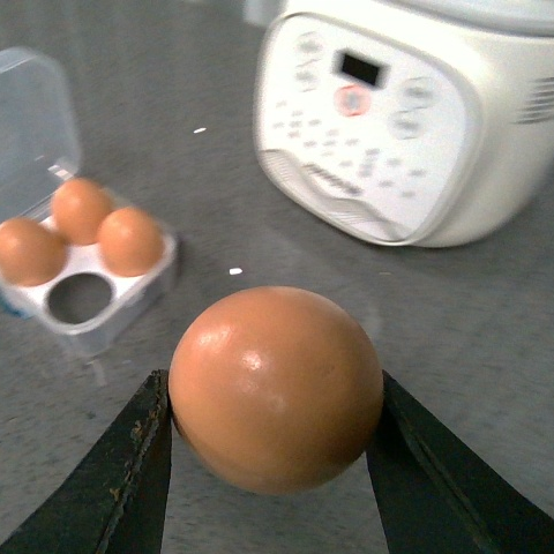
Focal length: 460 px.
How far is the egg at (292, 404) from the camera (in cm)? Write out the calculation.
True size ~ 3.9 cm
Opposite edges: (201, 314), (351, 463)
Size in the image = sqrt((351 - 201)**2 + (463 - 314)**2) = 211 px
Distance = focal length * true size / size in the image = 460 * 3.9 / 211 = 8.5 cm
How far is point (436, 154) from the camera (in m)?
0.253
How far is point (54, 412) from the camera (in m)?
0.269
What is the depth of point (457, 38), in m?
0.221
